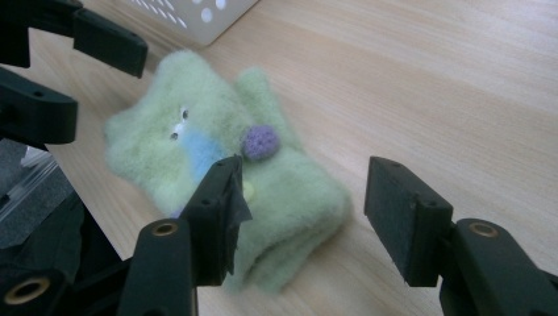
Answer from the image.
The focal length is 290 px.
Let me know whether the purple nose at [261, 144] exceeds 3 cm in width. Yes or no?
no
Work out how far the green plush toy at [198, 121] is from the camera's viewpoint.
12.8 cm
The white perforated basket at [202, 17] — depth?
20.6 cm
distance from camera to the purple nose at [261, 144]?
12.5 cm
